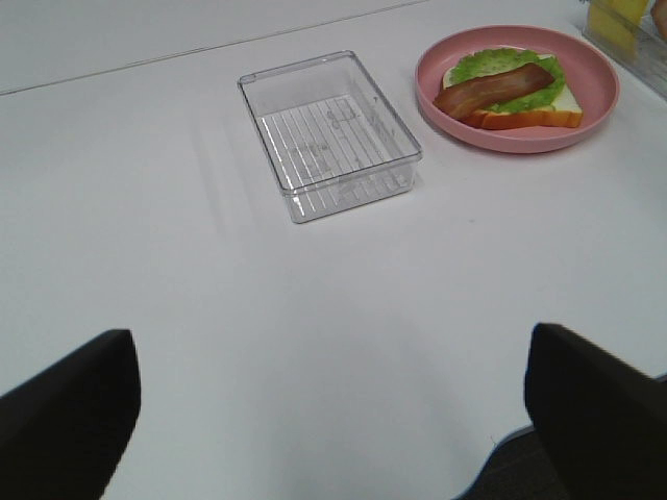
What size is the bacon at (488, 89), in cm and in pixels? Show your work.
Real size: about 12.1 cm
Endpoints: (439, 109), (543, 69)
Apparent size = sqrt((543 - 439)^2 + (109 - 69)^2) = 111 px
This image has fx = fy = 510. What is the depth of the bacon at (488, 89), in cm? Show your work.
Depth = focal length * real size / apparent size = 510 * 12.1 / 111 = 55.6 cm
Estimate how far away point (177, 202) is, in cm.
50.1
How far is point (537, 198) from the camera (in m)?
0.480
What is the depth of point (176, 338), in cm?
40.4
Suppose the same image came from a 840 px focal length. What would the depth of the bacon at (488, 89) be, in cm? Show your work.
Depth = focal length * real size / apparent size = 840 * 12.1 / 111 = 91.6 cm
